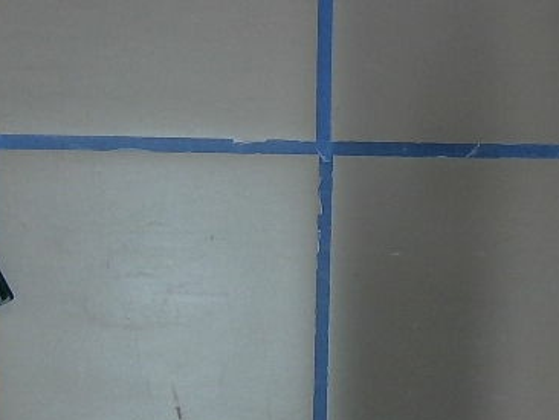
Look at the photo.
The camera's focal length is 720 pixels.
Could you estimate how far the spot at (268, 167) is from the camera?
Answer: Roughly 48.9 centimeters
What depth does the camera see the spot at (336, 216) at?
Answer: Roughly 49.2 centimeters
How far away from the viewer does the spot at (316, 184) sit?
Answer: Roughly 48.9 centimeters
Can you measure the spot at (316, 184) to the spot at (268, 167)?
Answer: Roughly 3.5 centimeters
Between the spot at (361, 402) and the spot at (371, 284), what's the distance?
Answer: Roughly 8.9 centimeters
In this picture, how far from the camera is the spot at (35, 162)?
Answer: Roughly 49.6 centimeters
What distance separates the spot at (35, 162) from the spot at (336, 216)?
Answer: Roughly 20.6 centimeters
